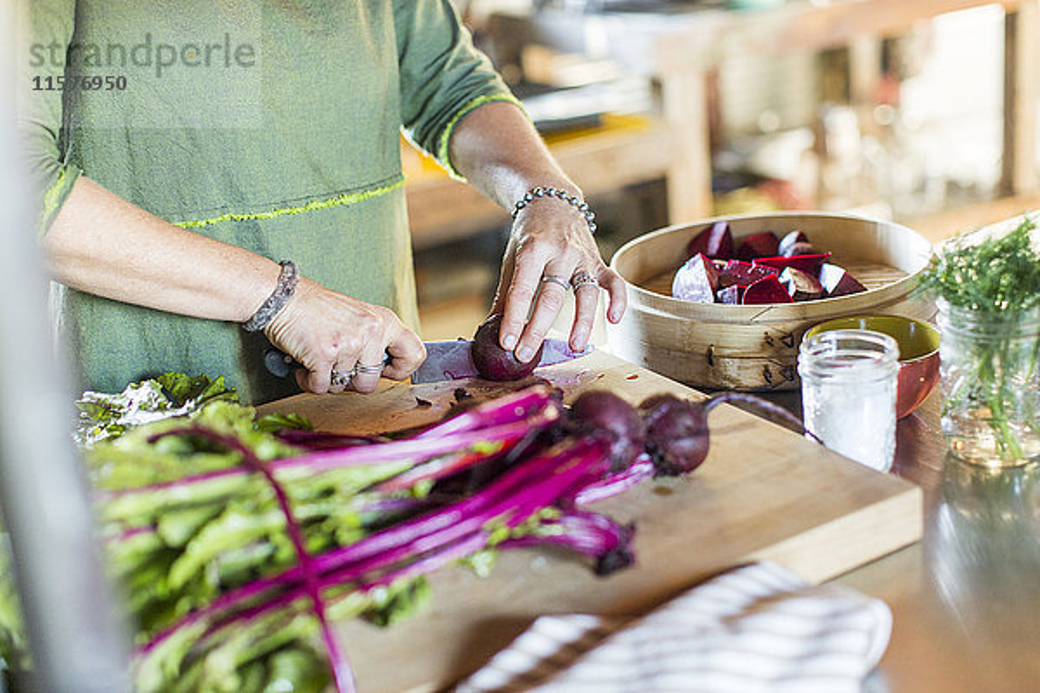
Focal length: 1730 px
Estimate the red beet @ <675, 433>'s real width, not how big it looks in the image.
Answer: about 0.05 m
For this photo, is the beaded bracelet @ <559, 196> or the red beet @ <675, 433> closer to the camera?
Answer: the red beet
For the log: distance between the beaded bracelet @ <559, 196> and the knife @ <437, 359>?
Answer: about 0.19 m
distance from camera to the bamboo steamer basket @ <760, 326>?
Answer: about 1.32 m
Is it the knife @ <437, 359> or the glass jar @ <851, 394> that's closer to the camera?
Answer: the glass jar
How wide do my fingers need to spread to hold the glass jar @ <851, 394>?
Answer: about 0.07 m
